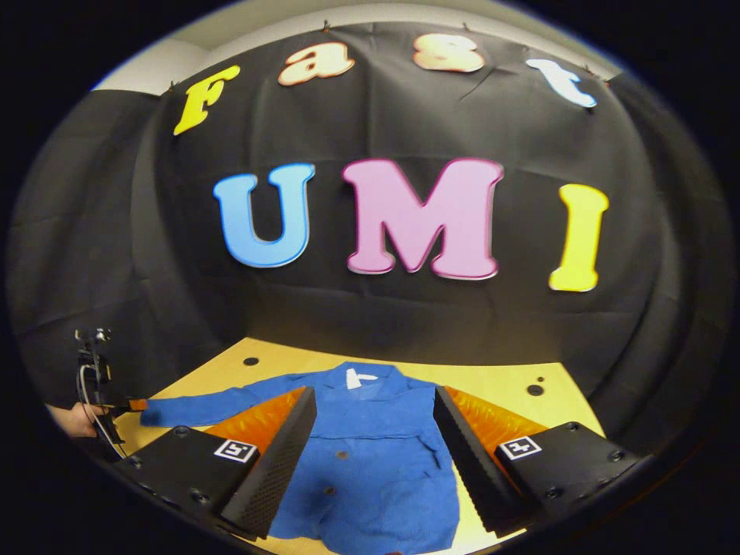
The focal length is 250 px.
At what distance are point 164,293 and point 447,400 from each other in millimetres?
969

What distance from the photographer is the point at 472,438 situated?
0.249 ft

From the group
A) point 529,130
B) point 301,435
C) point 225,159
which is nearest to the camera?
point 301,435

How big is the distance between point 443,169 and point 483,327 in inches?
18.67

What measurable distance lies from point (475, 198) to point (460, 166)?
0.092m

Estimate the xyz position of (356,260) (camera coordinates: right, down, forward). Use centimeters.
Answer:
(-3.4, -5.0, 61.9)

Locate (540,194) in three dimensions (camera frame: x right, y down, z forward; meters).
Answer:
(0.430, -0.239, 0.475)

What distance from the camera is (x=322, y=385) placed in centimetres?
56.7

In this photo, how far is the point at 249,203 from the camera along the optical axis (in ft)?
1.992

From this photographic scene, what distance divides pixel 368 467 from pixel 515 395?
0.429 m

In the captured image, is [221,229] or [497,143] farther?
[221,229]

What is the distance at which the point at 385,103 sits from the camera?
47.5 cm

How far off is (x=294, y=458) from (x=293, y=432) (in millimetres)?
17

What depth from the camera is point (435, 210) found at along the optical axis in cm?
53.7

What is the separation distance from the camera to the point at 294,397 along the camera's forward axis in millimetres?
122

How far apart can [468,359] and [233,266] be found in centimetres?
80.0

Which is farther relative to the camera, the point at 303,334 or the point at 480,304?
the point at 303,334

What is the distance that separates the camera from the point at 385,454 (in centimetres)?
34.2

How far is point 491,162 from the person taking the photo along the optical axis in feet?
1.567

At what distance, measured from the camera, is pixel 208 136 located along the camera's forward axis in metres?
0.539

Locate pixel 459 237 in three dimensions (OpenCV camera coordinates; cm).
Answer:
(20.9, -10.6, 54.4)

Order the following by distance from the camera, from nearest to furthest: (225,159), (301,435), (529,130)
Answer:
(301,435) → (529,130) → (225,159)
